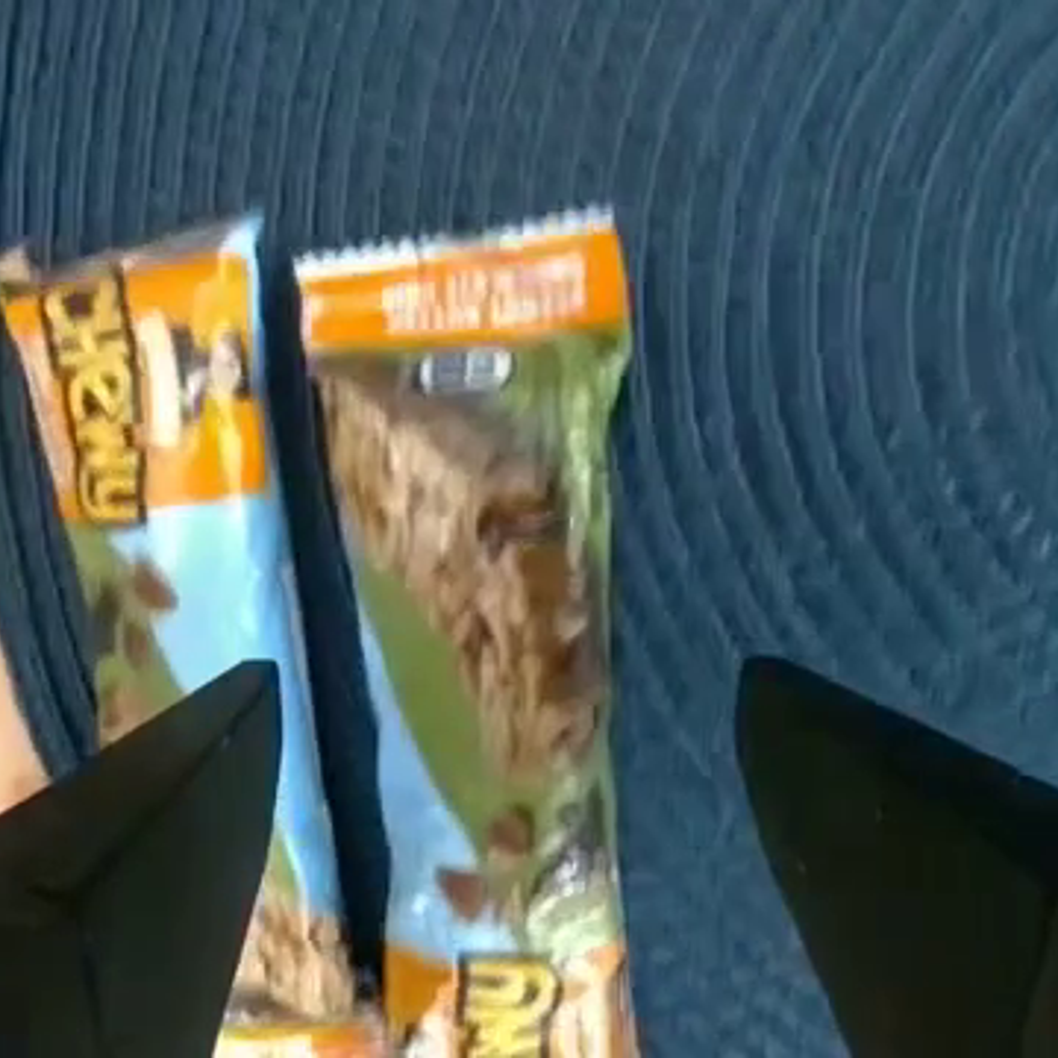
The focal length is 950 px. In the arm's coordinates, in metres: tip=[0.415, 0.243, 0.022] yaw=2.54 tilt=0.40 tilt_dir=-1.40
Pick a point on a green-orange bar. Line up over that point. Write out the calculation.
Green-orange bar: pixel (480, 559)
Spot straight below the gripper: (528, 673)
Error right in the picture ≈ -0.006 m
Error up in the picture ≈ 0.014 m
Picture right, in the arm's axes = (cos(yaw), sin(yaw)) = (cos(2.54), sin(2.54)) = (-0.824, 0.566)
Picture up, in the arm's axes = (-sin(yaw), cos(yaw)) = (-0.566, -0.824)
Move = error right × picture right + error up × picture up = -0.006 × (-0.824, 0.566) + 0.014 × (-0.566, -0.824) = (-0.003, -0.015) m
Target = tip + move = (0.415, 0.243) + (-0.003, -0.015) = (0.412, 0.228) m
Length of the move = √((-0.003)² + (-0.015)²) = 0.015 m
Lined up before the move (within 0.02 m)? 0.015 < 0.02, so yes
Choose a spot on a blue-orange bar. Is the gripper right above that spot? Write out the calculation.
Blue-orange bar: pixel (145, 504)
Spot straight below the gripper: (528, 673)
Error right in the picture ≈ -0.050 m
Error up in the picture ≈ 0.020 m
Picture right, in the arm's axes = (cos(yaw), sin(yaw)) = (cos(2.54), sin(2.54)) = (-0.824, 0.566)
Picture up, in the arm's axes = (-sin(yaw), cos(yaw)) = (-0.566, -0.824)
Move = error right × picture right + error up × picture up = -0.050 × (-0.824, 0.566) + 0.020 × (-0.566, -0.824) = (0.030, -0.045) m
Target = tip + move = (0.415, 0.243) + (0.030, -0.045) = (0.445, 0.198) m
Length of the move = √(0.030² + (-0.045)²) = 0.054 m
Lined up (within 0.02 m)? 0.054 ≥ 0.02, so no
